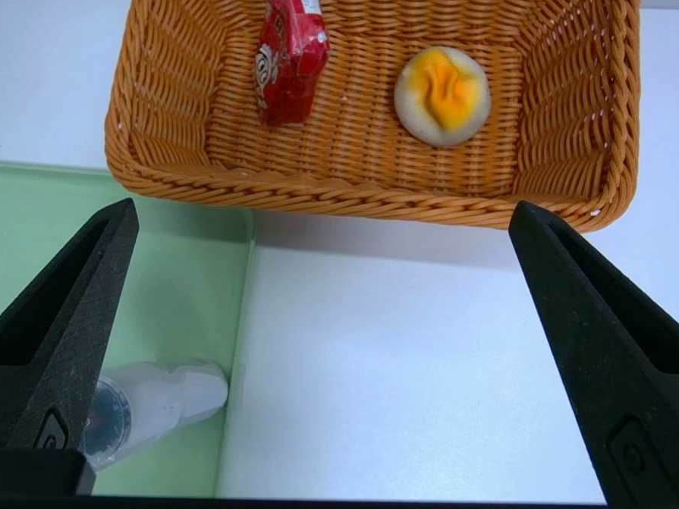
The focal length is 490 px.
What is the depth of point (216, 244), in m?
0.36
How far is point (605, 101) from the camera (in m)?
0.27
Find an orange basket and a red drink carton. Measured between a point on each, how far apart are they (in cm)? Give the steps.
Orange basket: at (170, 115), depth ≈ 33.6 cm
Red drink carton: at (289, 53), depth ≈ 27.3 cm
Offset in the image plane ≈ 8.2 cm
Depth offset = 33.6 − 27.3 = 6.3 cm
Total distance = √(offset in the image plane² + depth offset²) = √(8.2² + 6.3²) = 10.3 cm
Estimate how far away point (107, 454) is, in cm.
19.0
